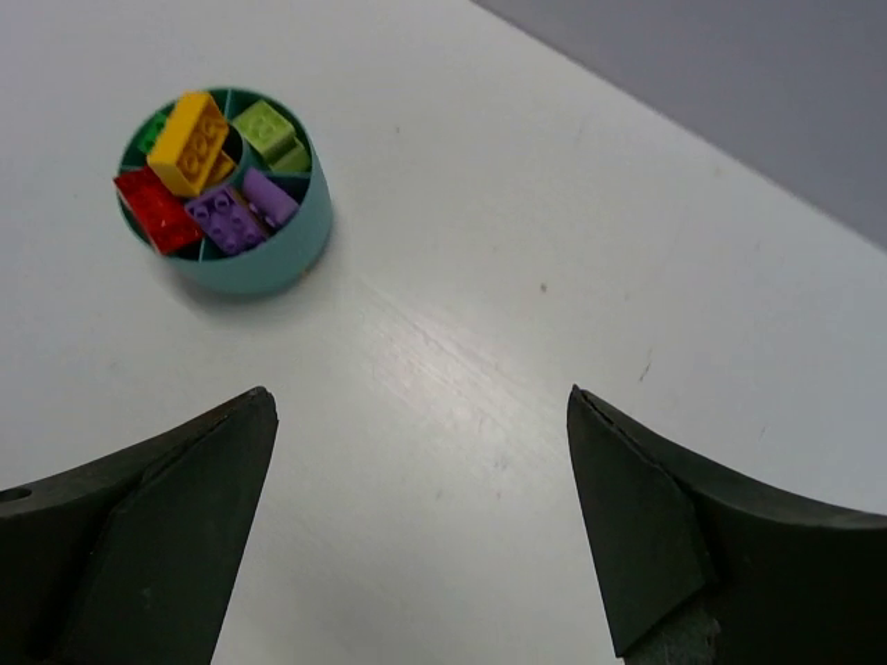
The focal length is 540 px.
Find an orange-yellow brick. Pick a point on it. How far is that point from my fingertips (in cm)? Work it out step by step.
Where the fingertips would meet: pixel (420, 401), depth ≈ 14.9 cm
Orange-yellow brick: pixel (186, 151), depth ≈ 35.7 cm
Ahead = object depth - fingertip depth = 35.7 - 14.9 = 20.8 cm
Right of the fingertips ≈ -16.4 cm
Down from the fingertips ≈ -14.2 cm
Straight-line distance = sqrt(ahead^2 + right^2 + down^2) = sqrt(20.8^2 + (-16.4)^2 + (-14.2)^2) = 30.1 cm
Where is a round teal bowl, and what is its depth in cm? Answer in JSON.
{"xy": [266, 269], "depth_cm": 42.1}
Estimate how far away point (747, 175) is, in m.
0.504
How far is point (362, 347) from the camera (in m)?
0.465
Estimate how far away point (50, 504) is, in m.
0.070
